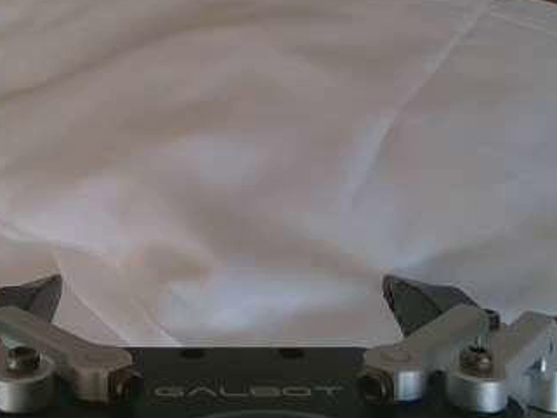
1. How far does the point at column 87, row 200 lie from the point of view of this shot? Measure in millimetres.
268
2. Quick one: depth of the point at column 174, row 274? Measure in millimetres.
242
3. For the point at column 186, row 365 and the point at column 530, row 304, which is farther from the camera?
point at column 530, row 304
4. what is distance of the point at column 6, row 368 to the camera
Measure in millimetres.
120
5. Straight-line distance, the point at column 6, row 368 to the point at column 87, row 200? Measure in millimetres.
153
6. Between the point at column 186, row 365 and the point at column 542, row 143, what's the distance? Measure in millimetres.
140
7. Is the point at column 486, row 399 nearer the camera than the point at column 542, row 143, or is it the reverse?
point at column 486, row 399
